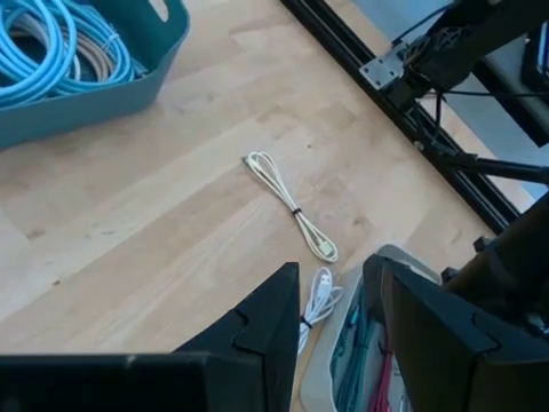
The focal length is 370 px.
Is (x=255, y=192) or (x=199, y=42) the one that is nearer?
(x=255, y=192)

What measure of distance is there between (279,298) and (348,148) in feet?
1.690

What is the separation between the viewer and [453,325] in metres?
0.065

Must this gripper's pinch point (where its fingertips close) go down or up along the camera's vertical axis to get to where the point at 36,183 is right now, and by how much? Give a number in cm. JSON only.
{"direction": "up", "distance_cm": 4.2}

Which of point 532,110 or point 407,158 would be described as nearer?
point 407,158

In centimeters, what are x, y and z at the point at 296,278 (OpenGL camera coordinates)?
(0.6, -1.9, -9.4)

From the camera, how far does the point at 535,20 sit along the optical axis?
0.408 meters

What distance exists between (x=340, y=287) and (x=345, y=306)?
23mm

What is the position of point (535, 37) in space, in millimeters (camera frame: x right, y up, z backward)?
(682, 441, -908)

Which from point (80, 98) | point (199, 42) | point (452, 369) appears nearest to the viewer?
point (452, 369)

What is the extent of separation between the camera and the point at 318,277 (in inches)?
17.74

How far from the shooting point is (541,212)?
221 mm

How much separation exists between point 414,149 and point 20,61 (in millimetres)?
554

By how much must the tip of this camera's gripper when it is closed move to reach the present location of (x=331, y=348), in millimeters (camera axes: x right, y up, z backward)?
(43, -136, -290)

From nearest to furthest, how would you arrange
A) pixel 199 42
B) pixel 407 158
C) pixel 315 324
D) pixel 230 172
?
pixel 315 324, pixel 230 172, pixel 199 42, pixel 407 158

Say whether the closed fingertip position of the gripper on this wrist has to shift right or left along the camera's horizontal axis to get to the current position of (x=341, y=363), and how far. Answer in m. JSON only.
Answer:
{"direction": "right", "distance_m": 0.056}

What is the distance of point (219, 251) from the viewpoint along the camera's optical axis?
420 millimetres

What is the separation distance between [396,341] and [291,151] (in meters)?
0.445

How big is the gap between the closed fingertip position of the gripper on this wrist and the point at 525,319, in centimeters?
21.3

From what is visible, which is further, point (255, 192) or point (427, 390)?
point (255, 192)

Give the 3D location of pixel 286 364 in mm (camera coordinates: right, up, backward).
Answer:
(3, -35, -82)

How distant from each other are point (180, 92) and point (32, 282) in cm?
27.9

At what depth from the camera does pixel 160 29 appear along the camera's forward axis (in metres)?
0.435

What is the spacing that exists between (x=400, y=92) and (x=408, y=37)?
227mm

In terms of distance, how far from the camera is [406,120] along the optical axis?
636 millimetres

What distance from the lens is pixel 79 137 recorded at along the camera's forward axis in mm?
417

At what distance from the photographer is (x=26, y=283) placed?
1.121 feet
